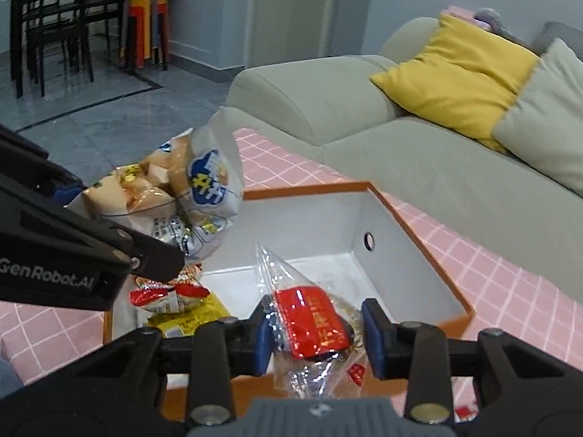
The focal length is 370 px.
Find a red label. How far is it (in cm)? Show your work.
Pixel: (314, 326)
Edges: (285, 328), (335, 312)
Span in pixels = sqrt((335 - 285)**2 + (328 - 312)**2) = 52 px
True span ~ 1.7 cm
Distance = focal length * true span / span in pixels = 370 * 1.7 / 52 = 12.1 cm
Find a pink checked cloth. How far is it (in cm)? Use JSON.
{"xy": [39, 340], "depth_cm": 30.3}
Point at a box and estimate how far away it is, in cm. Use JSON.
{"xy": [341, 234], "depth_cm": 47.9}
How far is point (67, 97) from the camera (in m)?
1.870
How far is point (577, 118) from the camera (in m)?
0.760
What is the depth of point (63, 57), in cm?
254.2
